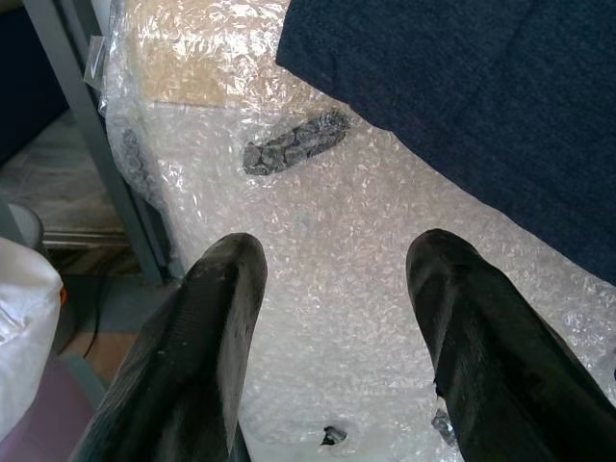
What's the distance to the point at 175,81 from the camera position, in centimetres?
About 18.0 cm.
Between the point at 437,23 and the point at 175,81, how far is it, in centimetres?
About 11.6 cm.
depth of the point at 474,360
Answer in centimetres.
About 6.7 cm.
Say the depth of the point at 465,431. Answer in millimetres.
About 73 mm.
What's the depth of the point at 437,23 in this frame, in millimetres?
About 143 mm.
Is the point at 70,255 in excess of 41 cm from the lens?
Yes.
